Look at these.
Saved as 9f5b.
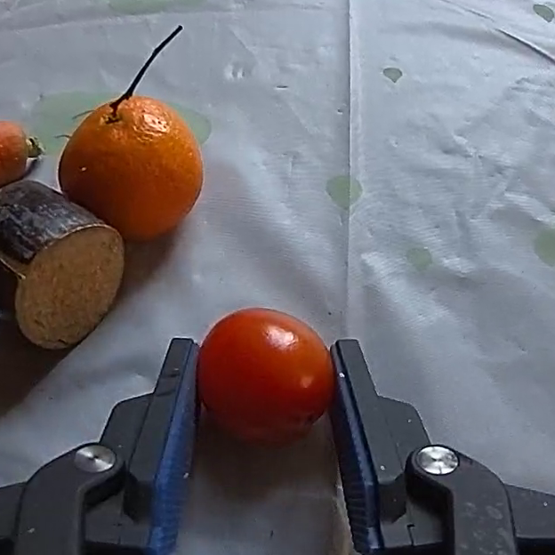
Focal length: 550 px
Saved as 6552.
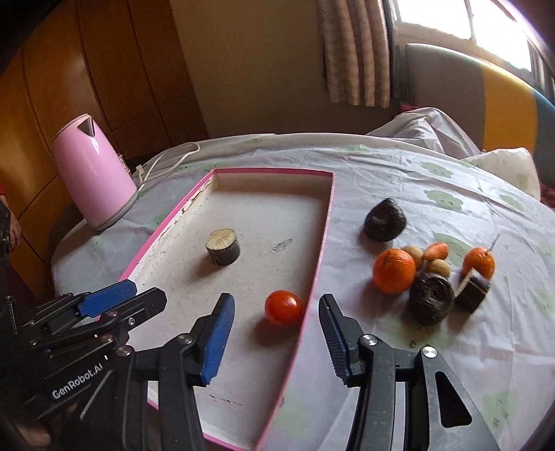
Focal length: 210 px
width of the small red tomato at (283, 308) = 3.0 cm
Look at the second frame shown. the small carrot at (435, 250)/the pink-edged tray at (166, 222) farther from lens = The pink-edged tray
